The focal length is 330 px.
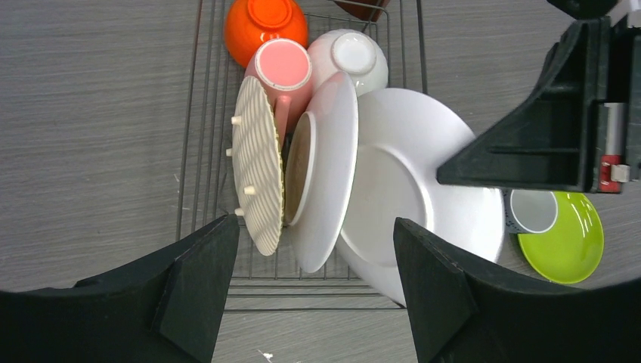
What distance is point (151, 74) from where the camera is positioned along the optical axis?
0.42 m

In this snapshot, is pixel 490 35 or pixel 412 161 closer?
pixel 412 161

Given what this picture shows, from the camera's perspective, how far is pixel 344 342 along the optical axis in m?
0.41

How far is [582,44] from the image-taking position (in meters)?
0.19

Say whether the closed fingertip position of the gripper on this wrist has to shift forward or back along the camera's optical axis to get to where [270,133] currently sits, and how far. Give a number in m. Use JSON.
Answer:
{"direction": "forward", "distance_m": 0.104}

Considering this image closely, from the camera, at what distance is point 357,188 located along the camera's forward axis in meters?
0.27

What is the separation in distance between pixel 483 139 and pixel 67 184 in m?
0.44

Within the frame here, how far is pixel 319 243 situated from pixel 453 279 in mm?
176

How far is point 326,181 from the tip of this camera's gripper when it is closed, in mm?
102

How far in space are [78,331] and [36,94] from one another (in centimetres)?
47.5

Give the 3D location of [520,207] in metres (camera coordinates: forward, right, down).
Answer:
(0.403, 0.248, 0.032)

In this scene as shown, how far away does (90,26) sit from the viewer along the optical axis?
0.42m

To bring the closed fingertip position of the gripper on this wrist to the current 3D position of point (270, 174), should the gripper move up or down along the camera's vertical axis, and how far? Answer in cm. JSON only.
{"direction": "up", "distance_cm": 2.4}

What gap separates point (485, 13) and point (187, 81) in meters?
0.50

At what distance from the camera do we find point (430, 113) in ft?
0.80

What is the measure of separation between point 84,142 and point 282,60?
269mm

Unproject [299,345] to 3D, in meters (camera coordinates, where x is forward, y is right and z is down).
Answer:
(0.403, -0.026, 0.203)

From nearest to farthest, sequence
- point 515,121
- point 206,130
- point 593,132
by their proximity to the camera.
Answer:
point 593,132, point 515,121, point 206,130

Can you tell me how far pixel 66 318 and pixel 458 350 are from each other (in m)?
0.08

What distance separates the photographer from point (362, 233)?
0.27 metres

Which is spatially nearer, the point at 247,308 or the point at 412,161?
the point at 412,161

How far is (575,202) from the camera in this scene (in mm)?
508

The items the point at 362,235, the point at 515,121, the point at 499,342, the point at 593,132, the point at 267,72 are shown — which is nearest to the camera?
the point at 499,342

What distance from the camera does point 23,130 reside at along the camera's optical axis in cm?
38.3

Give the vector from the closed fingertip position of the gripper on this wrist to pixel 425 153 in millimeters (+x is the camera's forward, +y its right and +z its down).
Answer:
(90, 80, -39)

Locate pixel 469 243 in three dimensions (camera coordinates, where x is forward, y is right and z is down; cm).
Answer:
(22.5, 10.3, 4.2)

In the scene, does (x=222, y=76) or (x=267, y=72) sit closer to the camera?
(x=267, y=72)
